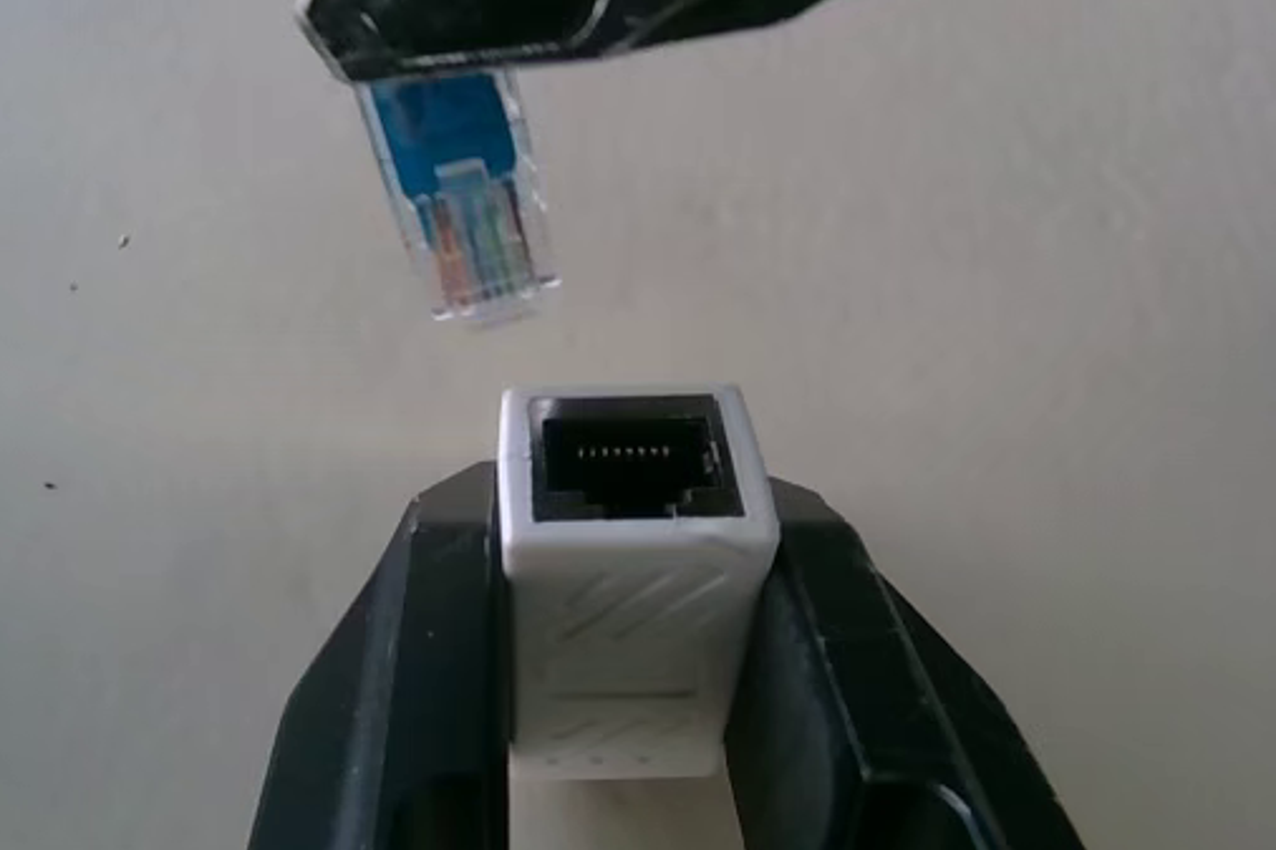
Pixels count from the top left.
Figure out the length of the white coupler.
35 millimeters.
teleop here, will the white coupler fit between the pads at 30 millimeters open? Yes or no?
Yes.
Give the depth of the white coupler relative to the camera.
76 millimeters.
